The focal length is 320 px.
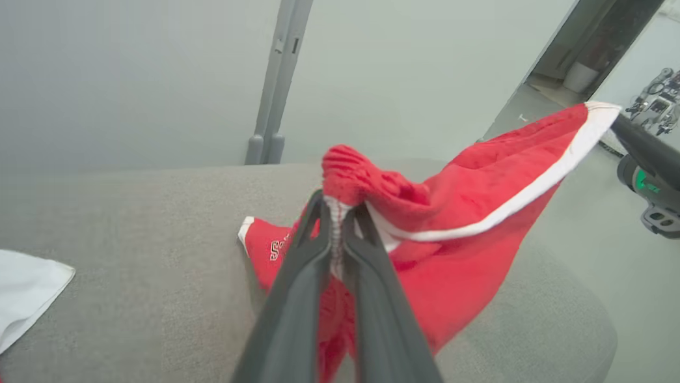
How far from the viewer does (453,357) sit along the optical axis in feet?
1.277

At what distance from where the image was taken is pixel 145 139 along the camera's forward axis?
2.278 ft

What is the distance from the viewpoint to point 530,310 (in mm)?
505

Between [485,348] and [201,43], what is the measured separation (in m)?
0.711

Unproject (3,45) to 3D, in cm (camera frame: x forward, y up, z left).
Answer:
(46.7, 23.9, 55.1)

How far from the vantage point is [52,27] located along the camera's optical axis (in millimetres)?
484

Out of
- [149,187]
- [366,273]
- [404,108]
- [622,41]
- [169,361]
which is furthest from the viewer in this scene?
[622,41]

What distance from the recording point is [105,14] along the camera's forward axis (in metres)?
0.508

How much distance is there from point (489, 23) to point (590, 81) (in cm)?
414.8

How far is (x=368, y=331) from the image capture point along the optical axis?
64mm

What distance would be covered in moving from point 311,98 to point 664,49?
176.26 inches

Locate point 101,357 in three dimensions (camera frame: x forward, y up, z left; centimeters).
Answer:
(25.8, -14.0, 20.1)

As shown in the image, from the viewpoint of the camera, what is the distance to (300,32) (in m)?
0.701

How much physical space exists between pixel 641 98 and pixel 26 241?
15.711 ft

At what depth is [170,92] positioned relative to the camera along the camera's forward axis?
0.653 metres

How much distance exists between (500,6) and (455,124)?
429 mm

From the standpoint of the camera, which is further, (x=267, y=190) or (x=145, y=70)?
(x=145, y=70)

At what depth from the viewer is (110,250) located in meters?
0.326

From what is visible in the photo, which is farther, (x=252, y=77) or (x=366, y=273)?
(x=252, y=77)

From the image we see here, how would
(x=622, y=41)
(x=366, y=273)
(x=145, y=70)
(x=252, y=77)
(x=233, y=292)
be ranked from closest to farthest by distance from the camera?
(x=366, y=273), (x=233, y=292), (x=145, y=70), (x=252, y=77), (x=622, y=41)

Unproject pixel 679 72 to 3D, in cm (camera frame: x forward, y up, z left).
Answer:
(312.1, 119.9, -342.9)

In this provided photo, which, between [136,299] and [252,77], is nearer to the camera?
[136,299]

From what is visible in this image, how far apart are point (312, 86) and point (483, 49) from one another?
602mm
